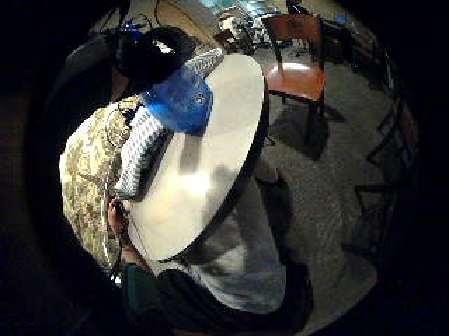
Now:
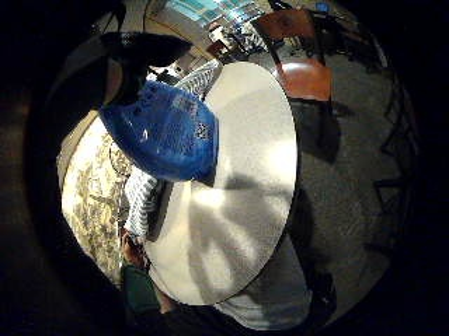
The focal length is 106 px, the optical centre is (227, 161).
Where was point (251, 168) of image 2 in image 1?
[232, 125]
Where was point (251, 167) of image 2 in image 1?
[232, 124]
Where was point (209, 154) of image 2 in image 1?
[203, 115]
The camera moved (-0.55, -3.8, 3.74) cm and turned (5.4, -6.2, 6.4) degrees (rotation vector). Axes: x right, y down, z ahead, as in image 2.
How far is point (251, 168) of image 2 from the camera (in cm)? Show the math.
Same point in image 1: (232, 125)
Lens distortion: small
Without the rotation = (232, 125) rotated by (-5.4, 6.2, -6.4) degrees = (240, 135)
Shift in y = 135 - 168 = -33 px
Pixels from centre = 135 - 161 = -26 px
Depth = (focal length * move down - pixels from centre * move ahead) / shift = (106 * (-3.8) - (-26) * 3.74) / (-33) = (-402.8 - (-97.24)) / (-33) = -305.56 / (-33) = 9.3 cm
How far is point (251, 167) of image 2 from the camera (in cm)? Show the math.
Same point in image 1: (232, 124)
Lens distortion: small
Without the rotation = (232, 124) rotated by (-5.4, 6.2, -6.4) degrees = (240, 134)
Shift in y = 134 - 167 = -33 px
Pixels from centre = 134 - 161 = -27 px
Depth = (focal length * move down - pixels from centre * move ahead) / shift = (106 * (-3.8) - (-27) * 3.74) / (-33) = (-402.8 - (-100.98)) / (-33) = -301.82 / (-33) = 9.1 cm
